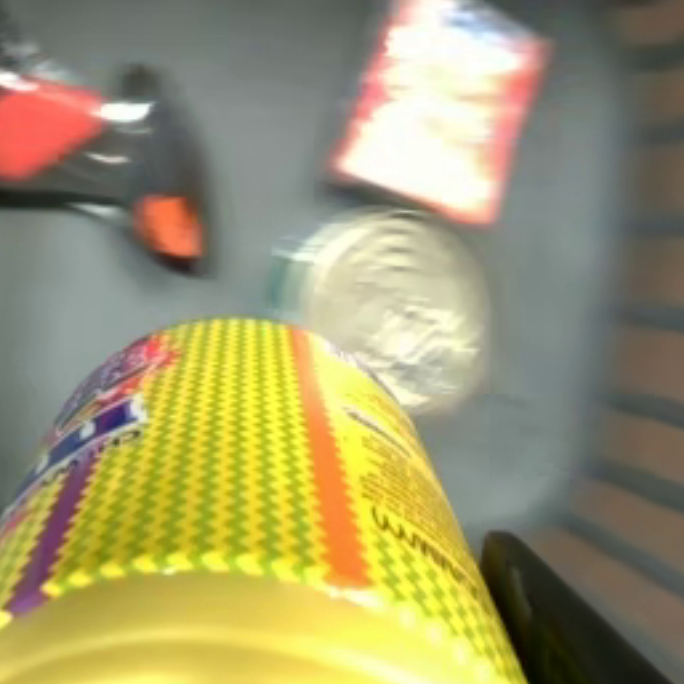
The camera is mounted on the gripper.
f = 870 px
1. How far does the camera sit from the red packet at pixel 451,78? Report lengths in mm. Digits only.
293
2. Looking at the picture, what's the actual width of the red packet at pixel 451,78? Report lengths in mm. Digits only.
58
